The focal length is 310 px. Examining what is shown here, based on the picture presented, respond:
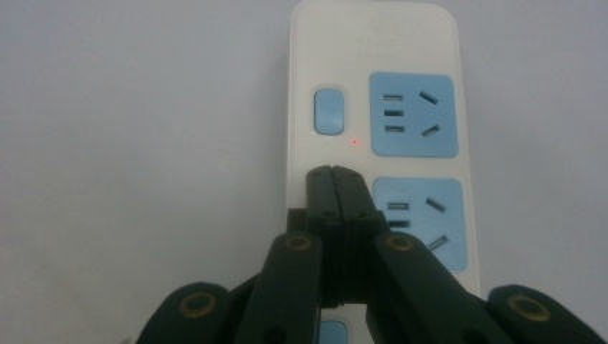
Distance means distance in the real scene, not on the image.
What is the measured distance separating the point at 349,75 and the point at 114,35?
11.6cm

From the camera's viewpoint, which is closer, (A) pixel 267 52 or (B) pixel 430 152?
(B) pixel 430 152

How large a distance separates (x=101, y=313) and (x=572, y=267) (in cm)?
21.3

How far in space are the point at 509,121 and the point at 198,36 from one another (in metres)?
0.162

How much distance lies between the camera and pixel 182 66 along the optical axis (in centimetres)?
15.0

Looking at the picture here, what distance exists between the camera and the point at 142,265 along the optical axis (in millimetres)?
133

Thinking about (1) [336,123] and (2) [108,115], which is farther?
(2) [108,115]

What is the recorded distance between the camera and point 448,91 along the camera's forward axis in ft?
0.408

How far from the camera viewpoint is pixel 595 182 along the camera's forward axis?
15.5cm

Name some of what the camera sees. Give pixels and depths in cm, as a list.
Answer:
- switch [329,111]: 12.0 cm

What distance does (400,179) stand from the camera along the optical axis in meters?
0.116

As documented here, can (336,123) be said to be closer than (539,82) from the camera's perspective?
Yes

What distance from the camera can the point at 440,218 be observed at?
0.115 metres

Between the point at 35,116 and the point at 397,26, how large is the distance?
0.541 ft

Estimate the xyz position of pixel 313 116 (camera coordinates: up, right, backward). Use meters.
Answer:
(0.021, 0.004, -0.120)

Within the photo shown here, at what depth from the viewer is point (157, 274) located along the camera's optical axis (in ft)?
0.435

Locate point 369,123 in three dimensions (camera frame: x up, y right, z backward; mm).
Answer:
(18, 25, -120)

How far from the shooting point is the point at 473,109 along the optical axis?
157mm
